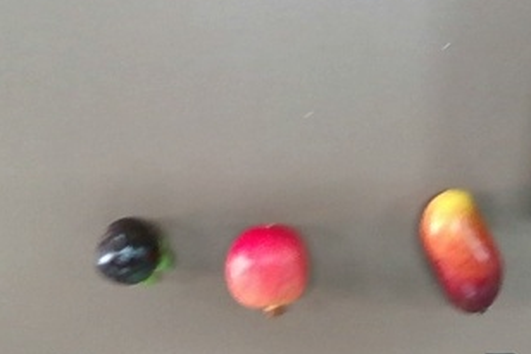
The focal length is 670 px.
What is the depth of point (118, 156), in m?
0.649
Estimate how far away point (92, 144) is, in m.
0.647
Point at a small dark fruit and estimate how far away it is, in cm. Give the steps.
Position in the image: (128, 251)
Edges: (95, 252), (169, 252)
Size in the image = 169 − 95 = 74 px
Actual size ≈ 6.8 cm
Distance = focal length × actual size ÷ size in the image = 670 × 6.8 ÷ 74 = 61.6 cm
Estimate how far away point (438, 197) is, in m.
0.642
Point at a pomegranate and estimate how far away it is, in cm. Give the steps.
Position in the image: (266, 268)
Edges: (267, 225), (267, 311)
Size in the image = 311 − 225 = 86 px
Actual size ≈ 7.8 cm
Distance = focal length × actual size ÷ size in the image = 670 × 7.8 ÷ 86 = 60.8 cm
